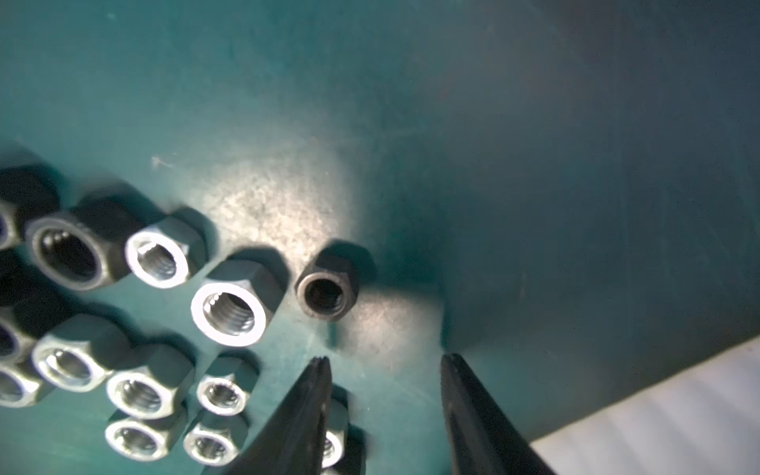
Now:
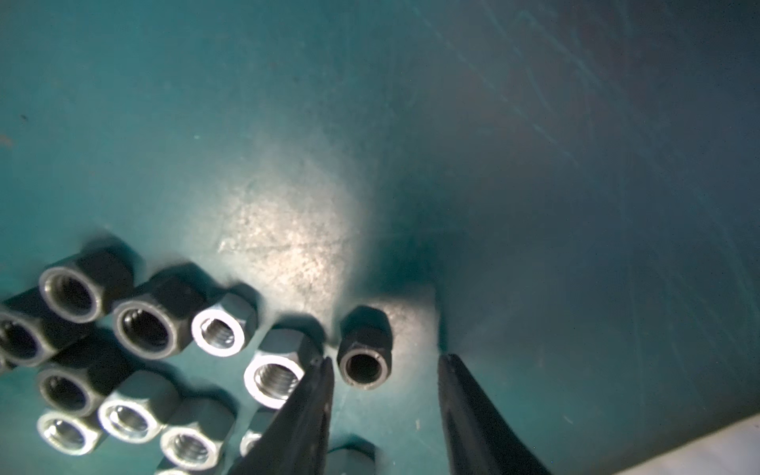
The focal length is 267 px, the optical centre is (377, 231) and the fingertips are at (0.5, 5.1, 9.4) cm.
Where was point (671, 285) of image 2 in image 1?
[663, 195]
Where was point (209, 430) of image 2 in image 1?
[161, 375]
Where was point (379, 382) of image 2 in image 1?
[343, 311]
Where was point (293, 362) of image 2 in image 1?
[246, 291]
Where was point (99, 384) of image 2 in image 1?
[27, 324]
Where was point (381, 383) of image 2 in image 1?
[345, 312]
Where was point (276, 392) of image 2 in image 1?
[228, 328]
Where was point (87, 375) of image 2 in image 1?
[12, 314]
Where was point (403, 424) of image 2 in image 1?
[376, 367]
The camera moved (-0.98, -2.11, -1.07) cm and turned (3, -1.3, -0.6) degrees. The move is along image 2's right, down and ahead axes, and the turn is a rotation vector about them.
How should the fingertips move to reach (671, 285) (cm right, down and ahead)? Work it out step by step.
Match in image 1: (663, 195)
Lens distortion: small
Without the rotation = (663, 195) rotated by (-3, 1.3, 0.6) degrees = (675, 212)
Parallax in y = 212 - 285 = -73 px
Pixels from centre = 212 - 231 = -19 px
Depth = (focal length * move down - pixels from centre * move ahead) / parallax = (267 * (-2.11) - (-19) * (-1.07)) / (-73) = (-563.37 - 20.33) / (-73) = -583.7 / (-73) = 8.0 cm
Right of the camera: about 8.9 cm
Down from the camera: about 1.5 cm
Offset = (right, down, depth) - fingertips = (8.9, 1.5, 8.0) - (0.5, 5.1, 9.4) = (8.4, -3.6, -1.4) cm
Between the fingers? no
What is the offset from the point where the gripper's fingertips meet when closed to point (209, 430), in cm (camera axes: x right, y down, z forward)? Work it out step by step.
Match in image 1: (161, 375)
Lens distortion: small
Without the rotation = (161, 375) rotated by (-3, 1.3, 0.6) degrees = (163, 388)
Parallax in x = 163 - 209 = -46 px
Pixels from centre = 163 - 377 = -214 px
Depth = (focal length * move right - pixels from centre * move ahead) / parallax = (267 * (-0.98) - (-214) * (-1.07)) / (-46) = (-261.66 - 228.98) / (-46) = -490.64 / (-46) = 10.7 cm
Right of the camera: about -6.8 cm
Down from the camera: about 7.4 cm
Offset = (right, down, depth) - fingertips = (-6.8, 7.4, 10.7) - (0.5, 5.1, 9.4) = (-7.3, 2.3, 1.3) cm
Between the fingers? no
